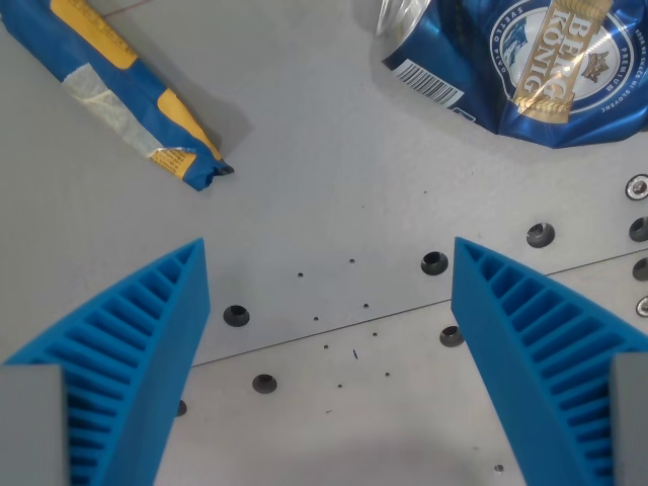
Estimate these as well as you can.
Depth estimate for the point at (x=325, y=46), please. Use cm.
35 cm
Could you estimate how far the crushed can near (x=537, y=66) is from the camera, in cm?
33 cm
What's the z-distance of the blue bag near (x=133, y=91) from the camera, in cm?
34 cm
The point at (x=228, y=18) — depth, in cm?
34 cm
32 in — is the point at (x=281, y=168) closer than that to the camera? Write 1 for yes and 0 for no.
1
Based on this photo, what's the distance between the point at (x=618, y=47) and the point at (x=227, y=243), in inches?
10 in
